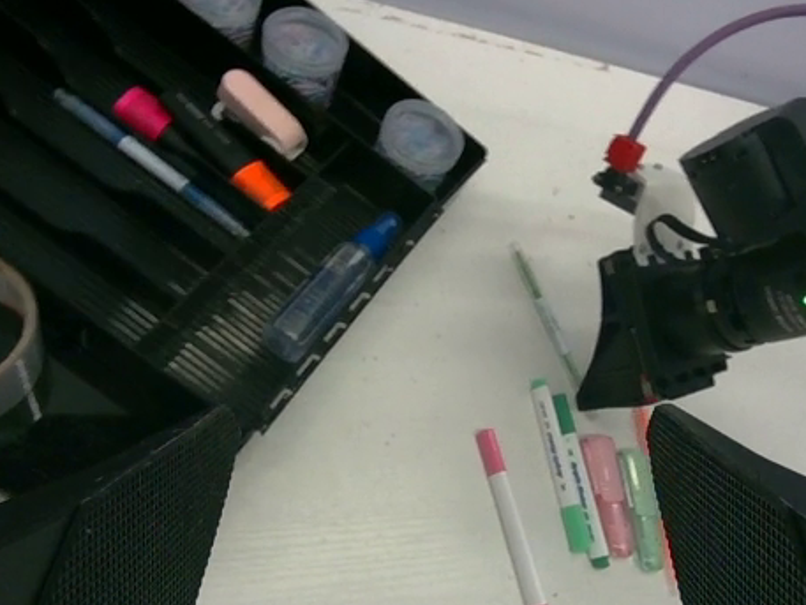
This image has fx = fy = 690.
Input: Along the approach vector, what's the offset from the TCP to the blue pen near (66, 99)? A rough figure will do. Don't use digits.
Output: three hundred twenty-three millimetres
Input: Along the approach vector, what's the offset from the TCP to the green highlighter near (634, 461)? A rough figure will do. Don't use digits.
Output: one hundred eighty-one millimetres
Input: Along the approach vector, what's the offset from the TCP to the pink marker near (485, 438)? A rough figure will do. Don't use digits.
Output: one hundred seventy-five millimetres
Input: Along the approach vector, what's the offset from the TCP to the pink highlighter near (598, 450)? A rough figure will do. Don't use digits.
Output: one hundred eighty-two millimetres
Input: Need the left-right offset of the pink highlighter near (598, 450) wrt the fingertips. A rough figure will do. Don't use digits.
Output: one hundred millimetres right
